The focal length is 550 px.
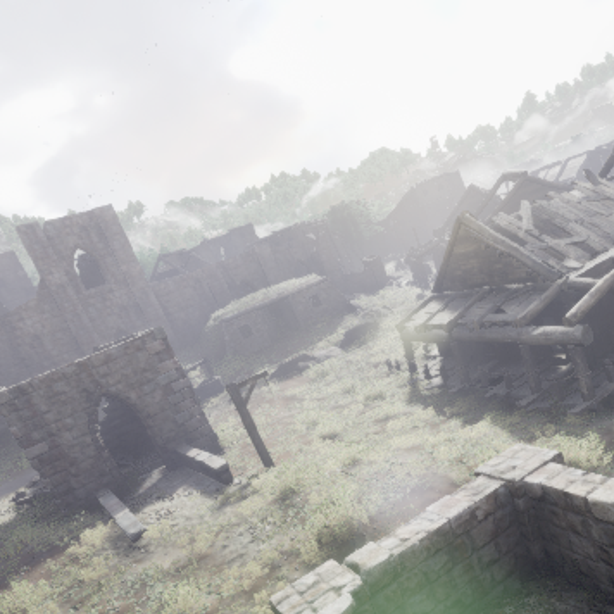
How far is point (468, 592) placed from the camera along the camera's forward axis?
928cm

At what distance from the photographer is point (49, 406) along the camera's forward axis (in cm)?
2097

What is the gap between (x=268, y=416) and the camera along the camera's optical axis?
26548 mm

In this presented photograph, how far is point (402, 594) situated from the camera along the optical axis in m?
8.80

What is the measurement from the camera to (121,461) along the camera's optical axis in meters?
26.1

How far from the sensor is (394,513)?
524 inches

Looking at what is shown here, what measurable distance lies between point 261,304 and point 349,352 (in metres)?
8.16

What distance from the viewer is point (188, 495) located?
722 inches

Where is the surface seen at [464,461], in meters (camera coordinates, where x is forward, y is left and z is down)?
(14.57, -4.43, 4.34)

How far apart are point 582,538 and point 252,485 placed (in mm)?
11291

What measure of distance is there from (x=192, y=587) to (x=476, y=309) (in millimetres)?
14382

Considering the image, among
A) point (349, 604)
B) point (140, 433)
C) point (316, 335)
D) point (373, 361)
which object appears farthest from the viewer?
point (316, 335)

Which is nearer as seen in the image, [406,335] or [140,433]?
[406,335]

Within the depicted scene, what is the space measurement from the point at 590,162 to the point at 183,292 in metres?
38.5

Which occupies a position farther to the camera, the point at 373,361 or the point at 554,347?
the point at 373,361

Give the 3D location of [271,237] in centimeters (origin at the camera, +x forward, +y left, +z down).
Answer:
(7466, 390, -827)

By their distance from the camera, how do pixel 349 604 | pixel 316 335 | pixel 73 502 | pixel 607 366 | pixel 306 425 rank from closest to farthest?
pixel 349 604 → pixel 607 366 → pixel 73 502 → pixel 306 425 → pixel 316 335

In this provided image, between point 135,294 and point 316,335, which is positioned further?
point 135,294

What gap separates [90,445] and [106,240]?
24.1 metres

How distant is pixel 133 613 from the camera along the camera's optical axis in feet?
42.1

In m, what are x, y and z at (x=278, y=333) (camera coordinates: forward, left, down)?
(38.81, 1.73, 2.06)

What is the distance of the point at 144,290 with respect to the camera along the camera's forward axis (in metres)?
43.2

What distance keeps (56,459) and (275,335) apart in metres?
19.5
